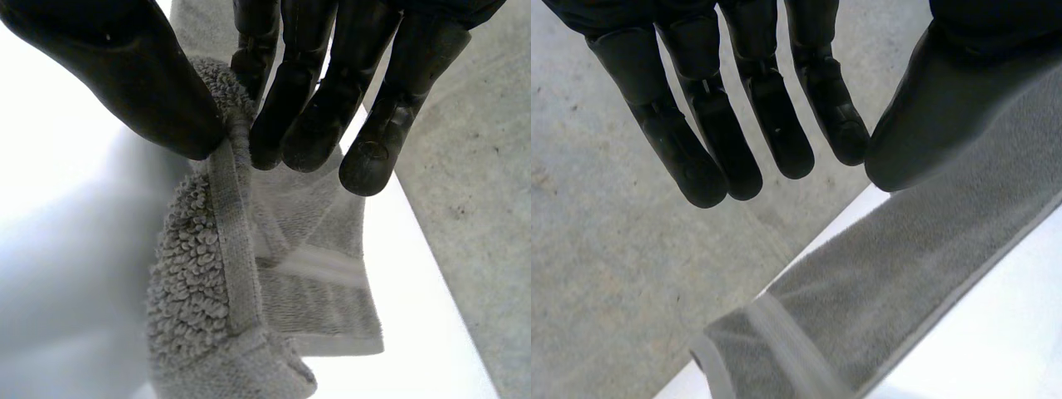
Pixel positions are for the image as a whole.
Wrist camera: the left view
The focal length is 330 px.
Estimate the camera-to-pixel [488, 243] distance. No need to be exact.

551 millimeters.

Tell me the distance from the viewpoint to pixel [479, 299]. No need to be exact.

558 millimeters.

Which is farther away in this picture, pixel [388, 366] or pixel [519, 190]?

Pixel [519, 190].

